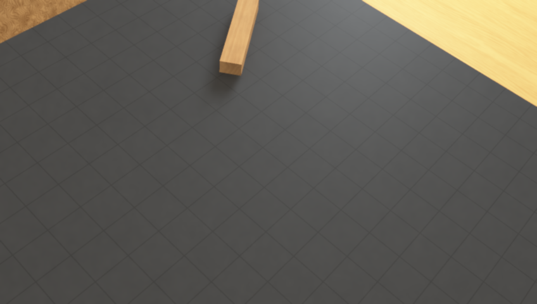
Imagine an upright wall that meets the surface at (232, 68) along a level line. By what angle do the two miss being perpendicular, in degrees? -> Roughly 90 degrees
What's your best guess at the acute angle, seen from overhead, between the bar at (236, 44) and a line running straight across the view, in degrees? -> Roughly 81 degrees
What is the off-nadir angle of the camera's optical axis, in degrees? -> Roughly 37 degrees
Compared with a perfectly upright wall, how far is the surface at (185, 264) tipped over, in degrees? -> Roughly 90 degrees
